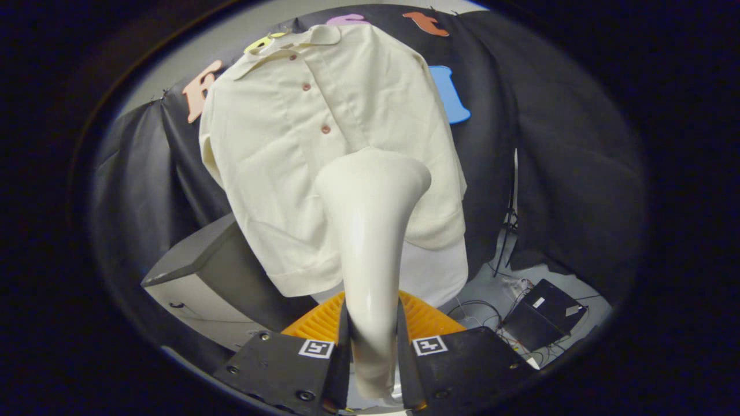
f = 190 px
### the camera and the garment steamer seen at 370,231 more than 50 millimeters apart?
Yes.

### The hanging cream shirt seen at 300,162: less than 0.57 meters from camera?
Yes.

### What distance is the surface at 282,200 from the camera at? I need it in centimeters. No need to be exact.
Its depth is about 27 centimeters.

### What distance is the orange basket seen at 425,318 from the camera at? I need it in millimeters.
It's 95 millimeters away.

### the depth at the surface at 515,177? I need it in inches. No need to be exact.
Maybe 29 inches.

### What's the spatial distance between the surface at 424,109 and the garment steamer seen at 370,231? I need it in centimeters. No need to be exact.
They're about 26 centimeters apart.

